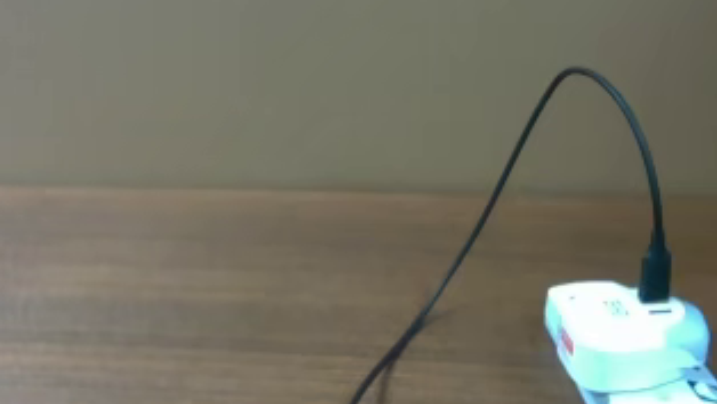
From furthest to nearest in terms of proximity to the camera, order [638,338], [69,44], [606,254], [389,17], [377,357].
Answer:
[69,44] > [389,17] > [606,254] > [377,357] > [638,338]

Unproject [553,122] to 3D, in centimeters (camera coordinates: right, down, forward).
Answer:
(16.3, -6.6, 60.8)

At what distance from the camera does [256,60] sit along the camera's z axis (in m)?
0.616

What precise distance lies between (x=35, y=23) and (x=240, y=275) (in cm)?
28.8

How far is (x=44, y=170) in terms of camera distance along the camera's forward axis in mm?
681

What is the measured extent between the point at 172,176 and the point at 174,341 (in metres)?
0.249

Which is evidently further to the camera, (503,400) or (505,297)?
(505,297)

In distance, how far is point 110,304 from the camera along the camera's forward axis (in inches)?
19.40

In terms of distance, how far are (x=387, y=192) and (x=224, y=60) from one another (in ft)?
0.572

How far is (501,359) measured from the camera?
1.384 ft

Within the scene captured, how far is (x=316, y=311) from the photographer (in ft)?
1.558

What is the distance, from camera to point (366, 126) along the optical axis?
62.9 centimetres

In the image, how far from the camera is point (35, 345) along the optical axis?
0.452 meters

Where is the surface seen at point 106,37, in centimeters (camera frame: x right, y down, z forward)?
(-20.6, -13.5, 62.3)

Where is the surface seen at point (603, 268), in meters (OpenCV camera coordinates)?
(0.174, 0.047, 0.514)

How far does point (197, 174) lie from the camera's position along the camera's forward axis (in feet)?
2.185

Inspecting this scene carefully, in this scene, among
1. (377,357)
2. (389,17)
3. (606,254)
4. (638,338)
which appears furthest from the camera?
(389,17)

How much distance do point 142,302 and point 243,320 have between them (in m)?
0.074

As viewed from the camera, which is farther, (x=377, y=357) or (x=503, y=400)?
(x=377, y=357)

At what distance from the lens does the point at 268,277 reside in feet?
1.696

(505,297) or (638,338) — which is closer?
(638,338)

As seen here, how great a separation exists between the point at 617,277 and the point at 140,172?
41.6 centimetres

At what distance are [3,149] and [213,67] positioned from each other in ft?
0.698
